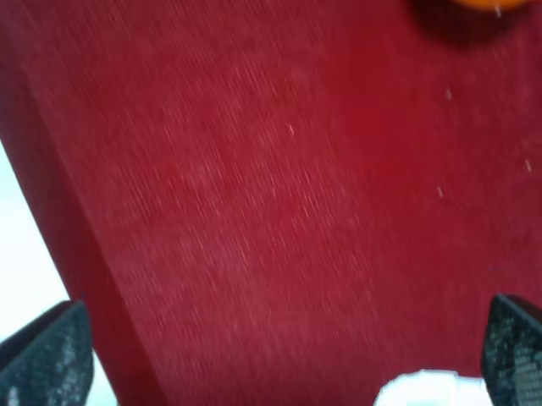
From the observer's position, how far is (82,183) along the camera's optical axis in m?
0.271

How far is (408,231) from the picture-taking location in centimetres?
28.9

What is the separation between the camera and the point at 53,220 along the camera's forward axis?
272 millimetres

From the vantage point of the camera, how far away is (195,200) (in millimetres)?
276

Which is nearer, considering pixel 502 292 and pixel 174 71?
pixel 174 71

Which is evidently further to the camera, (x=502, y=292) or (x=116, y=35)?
(x=502, y=292)

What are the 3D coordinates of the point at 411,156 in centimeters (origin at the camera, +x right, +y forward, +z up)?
(7.6, 28.3, 2.6)

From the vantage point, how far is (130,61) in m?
0.264

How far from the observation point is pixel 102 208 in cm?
27.3

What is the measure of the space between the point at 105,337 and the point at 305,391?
11.6 centimetres

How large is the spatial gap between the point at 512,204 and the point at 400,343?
0.101 m

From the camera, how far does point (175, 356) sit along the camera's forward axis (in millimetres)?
288

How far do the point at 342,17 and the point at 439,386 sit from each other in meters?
0.214

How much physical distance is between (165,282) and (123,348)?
44 millimetres

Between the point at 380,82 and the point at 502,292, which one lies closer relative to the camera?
the point at 380,82

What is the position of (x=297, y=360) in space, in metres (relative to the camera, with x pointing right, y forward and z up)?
(0.014, 0.294, -0.089)

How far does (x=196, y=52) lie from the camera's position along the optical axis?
26.6cm

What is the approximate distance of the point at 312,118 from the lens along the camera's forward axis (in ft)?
0.905

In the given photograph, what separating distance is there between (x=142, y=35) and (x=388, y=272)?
183mm

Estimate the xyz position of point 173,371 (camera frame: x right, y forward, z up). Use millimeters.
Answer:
(-55, 289, -94)

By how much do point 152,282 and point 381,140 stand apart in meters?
0.146
